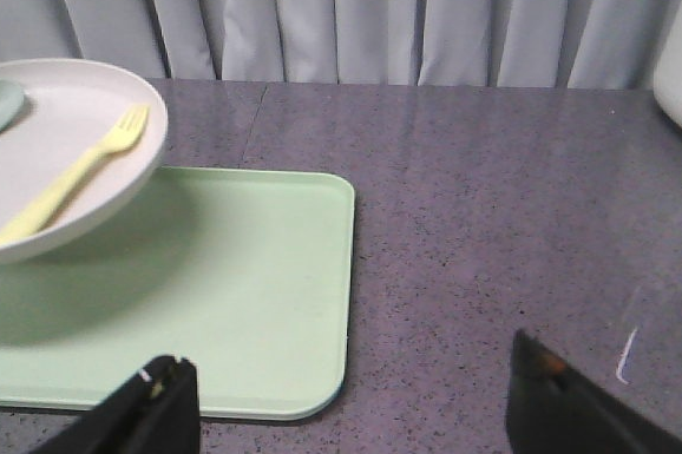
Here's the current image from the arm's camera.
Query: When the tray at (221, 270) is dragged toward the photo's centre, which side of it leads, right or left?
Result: right
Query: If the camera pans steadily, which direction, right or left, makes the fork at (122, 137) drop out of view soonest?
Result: right
